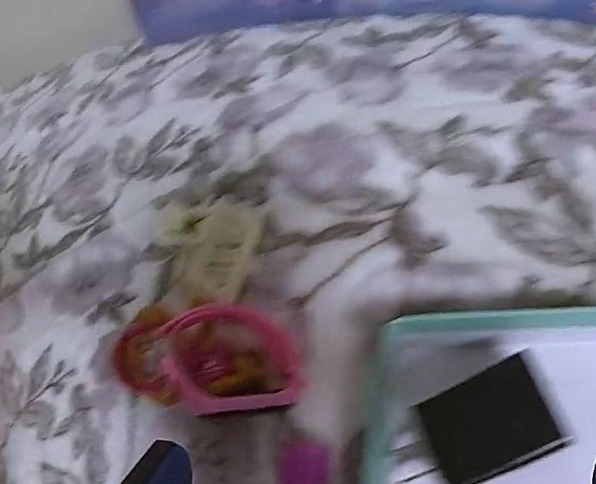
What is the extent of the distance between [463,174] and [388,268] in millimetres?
73

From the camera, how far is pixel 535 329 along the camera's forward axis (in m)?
0.184

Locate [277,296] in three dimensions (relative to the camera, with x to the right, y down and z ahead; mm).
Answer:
(-11, 28, 250)

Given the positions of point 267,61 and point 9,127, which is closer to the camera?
point 267,61

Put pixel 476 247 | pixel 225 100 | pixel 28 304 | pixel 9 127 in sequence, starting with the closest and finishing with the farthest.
pixel 476 247 → pixel 28 304 → pixel 225 100 → pixel 9 127

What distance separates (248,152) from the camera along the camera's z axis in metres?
0.313

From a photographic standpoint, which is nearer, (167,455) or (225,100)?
(167,455)

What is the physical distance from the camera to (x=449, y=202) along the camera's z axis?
250 millimetres

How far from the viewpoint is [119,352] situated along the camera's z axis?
0.222 metres

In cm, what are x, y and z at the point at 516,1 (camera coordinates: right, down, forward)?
(15.7, -19.3, 31.3)

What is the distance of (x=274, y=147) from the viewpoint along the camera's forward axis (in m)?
0.309

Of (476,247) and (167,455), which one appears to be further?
(476,247)

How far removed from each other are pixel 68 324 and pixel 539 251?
285 mm

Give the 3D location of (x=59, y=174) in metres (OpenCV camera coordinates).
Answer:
(-0.210, -0.063, 0.385)

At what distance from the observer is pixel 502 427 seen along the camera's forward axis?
0.156 m

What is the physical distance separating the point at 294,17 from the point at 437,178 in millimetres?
222

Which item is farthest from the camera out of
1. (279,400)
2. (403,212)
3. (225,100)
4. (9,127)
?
(9,127)

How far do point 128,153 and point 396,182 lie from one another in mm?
216

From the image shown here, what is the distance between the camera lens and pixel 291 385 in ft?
0.683

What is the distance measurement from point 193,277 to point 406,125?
0.509 ft

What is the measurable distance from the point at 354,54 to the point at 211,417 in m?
0.267

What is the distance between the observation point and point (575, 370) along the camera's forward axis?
0.180m

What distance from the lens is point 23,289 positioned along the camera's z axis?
305 millimetres
